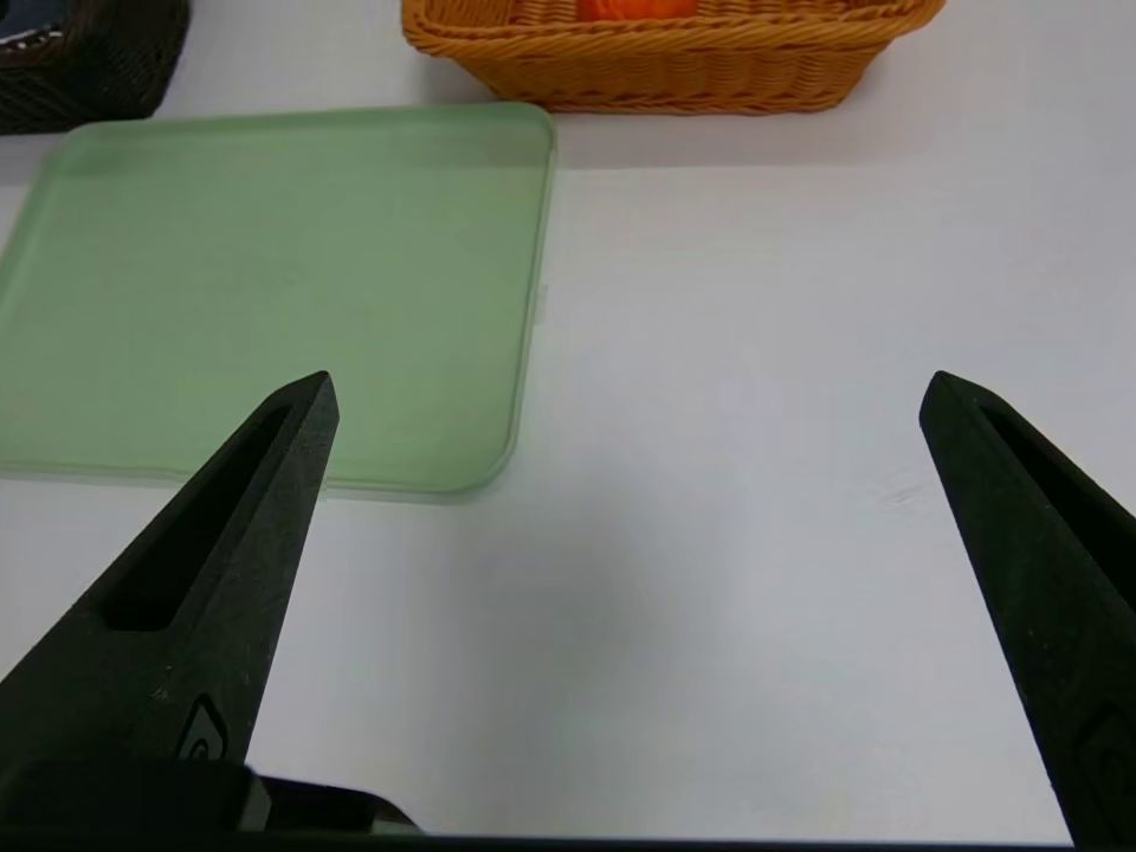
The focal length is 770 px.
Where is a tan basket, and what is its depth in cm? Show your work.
Pixel: (761, 57)
Endpoints: (440, 56), (875, 56)
Size in the image = 875 - 440 = 435 px
True size ≈ 23.3 cm
Distance from the camera = focal length · true size / size in the image = 770 · 23.3 / 435 = 41.2 cm
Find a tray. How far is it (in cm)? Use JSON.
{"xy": [246, 252], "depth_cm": 49.3}
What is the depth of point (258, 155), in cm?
52.4
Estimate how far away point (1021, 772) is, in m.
0.317
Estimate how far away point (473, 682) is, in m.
0.368
